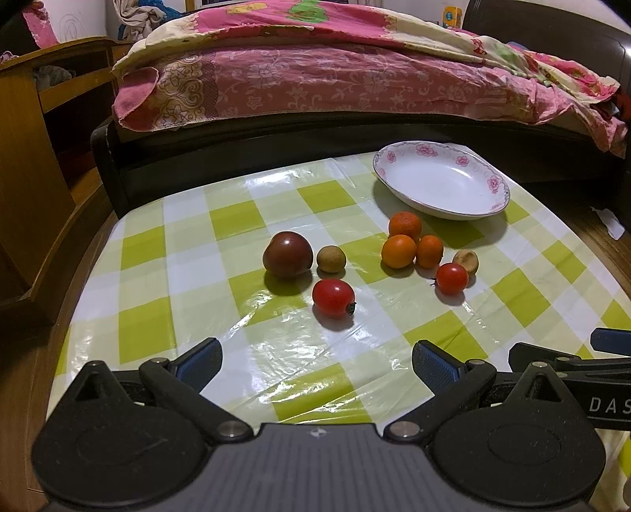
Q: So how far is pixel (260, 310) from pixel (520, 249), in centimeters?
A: 29.4 cm
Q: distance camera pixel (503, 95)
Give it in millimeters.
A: 413 mm
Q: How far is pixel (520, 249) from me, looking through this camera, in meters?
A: 0.284 m
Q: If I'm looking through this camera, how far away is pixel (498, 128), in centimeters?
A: 45.8 cm
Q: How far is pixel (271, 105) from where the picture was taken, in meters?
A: 0.342 m
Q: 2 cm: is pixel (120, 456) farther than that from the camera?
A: yes
